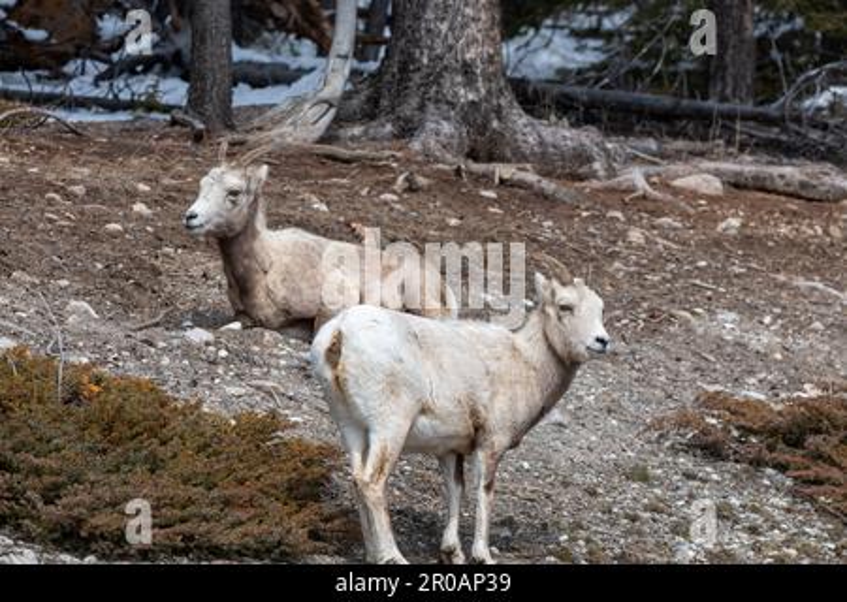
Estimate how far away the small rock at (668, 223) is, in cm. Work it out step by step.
Endpoints: (655, 220), (683, 227)
Actual size ≈ 23.0 cm
Apparent size = √((683 - 655)² + (227 - 220)²) = 29 px
Focal length ≈ 1920 px
Depth = focal length · actual size / apparent size = 1920 · 23.0 / 29 = 1522.8 cm
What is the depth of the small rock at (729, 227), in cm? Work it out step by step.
Endpoints: (716, 226), (741, 226)
Actual size ≈ 19.5 cm
Apparent size = 741 - 716 = 25 px
Depth = focal length · actual size / apparent size = 1920 · 19.5 / 25 = 1497.6 cm
